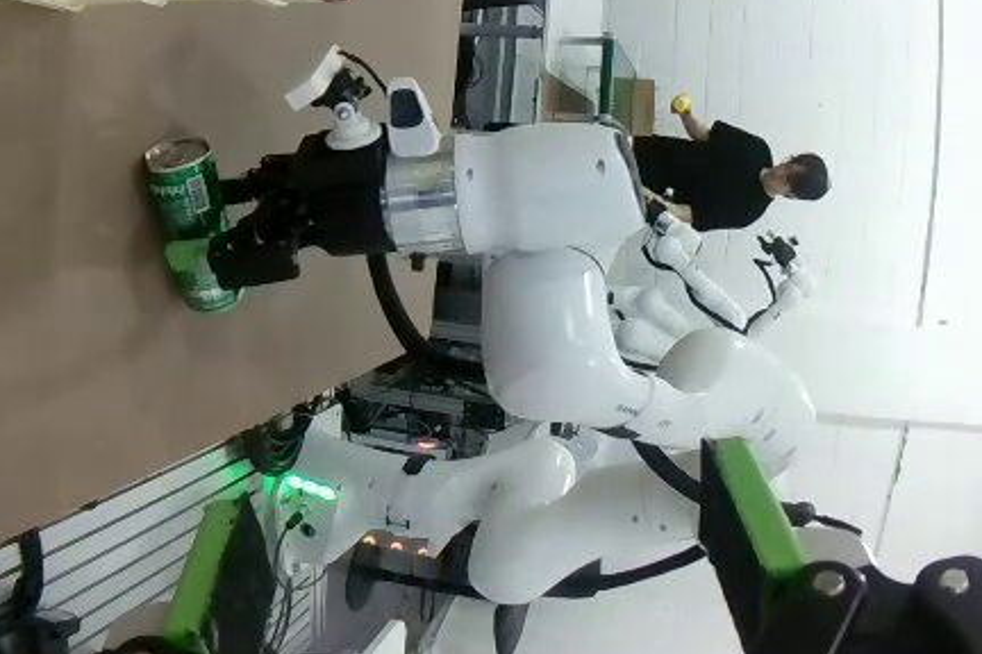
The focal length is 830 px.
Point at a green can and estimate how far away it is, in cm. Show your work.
Location: (185, 182)
Opposite edges: (176, 140), (192, 237)
Apparent size = sqrt((192 - 176)**2 + (237 - 140)**2) = 98 px
Real size ~ 7.3 cm
Distance from the camera = focal length * real size / apparent size = 830 * 7.3 / 98 = 61.8 cm
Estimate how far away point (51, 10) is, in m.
0.470
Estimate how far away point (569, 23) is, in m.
2.947
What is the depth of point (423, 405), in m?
3.104
